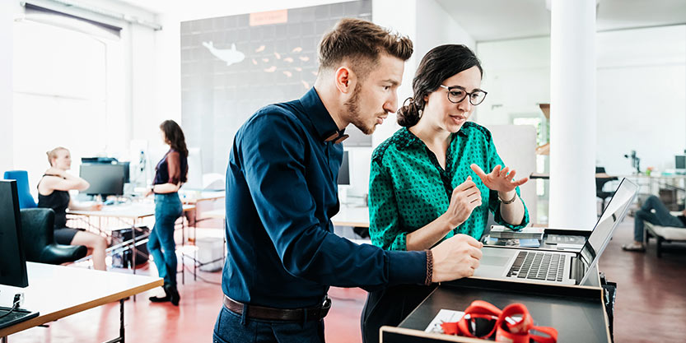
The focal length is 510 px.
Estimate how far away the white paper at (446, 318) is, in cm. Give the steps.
Edges: (424, 331), (464, 312)
Actual span ≈ 8.1 cm
Span in pixels = √((464 − 424)² + (331 − 312)²) = 44 px
Distance = focal length × actual span / span in pixels = 510 × 8.1 / 44 = 93.9 cm
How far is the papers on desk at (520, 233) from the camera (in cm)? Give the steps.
Edges: (489, 231), (543, 233)
Actual span ≈ 19.0 cm
Span in pixels = √((543 − 489)² + (233 − 231)²) = 54 px
Distance = focal length × actual span / span in pixels = 510 × 19.0 / 54 = 179.4 cm
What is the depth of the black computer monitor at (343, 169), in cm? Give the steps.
Edges: (344, 151), (344, 185)
Actual span ≈ 34.1 cm
Span in pixels = 185 − 151 = 34 px
Distance = focal length × actual span / span in pixels = 510 × 34.1 / 34 = 511.5 cm
